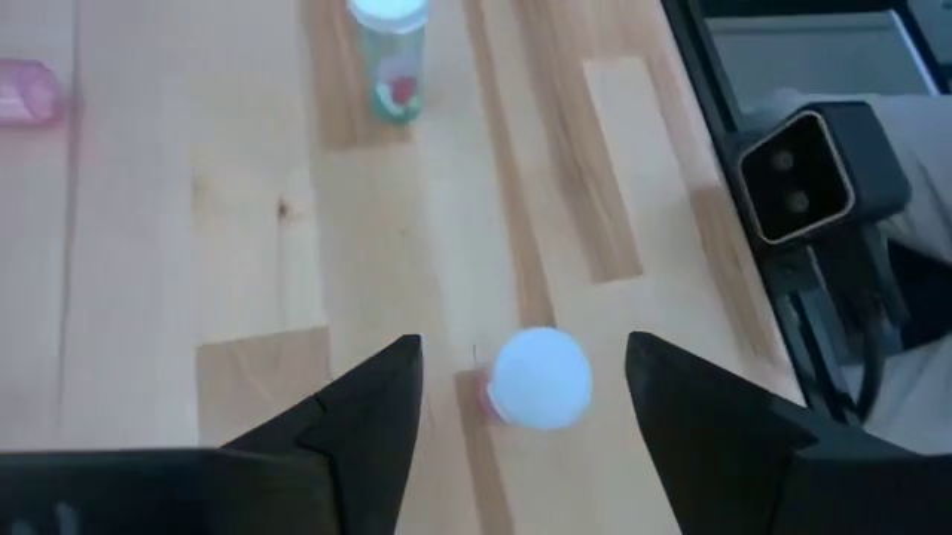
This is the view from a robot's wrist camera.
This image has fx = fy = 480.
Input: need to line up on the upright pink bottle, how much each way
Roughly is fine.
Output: Right: 5 millimeters / down: 13 millimeters
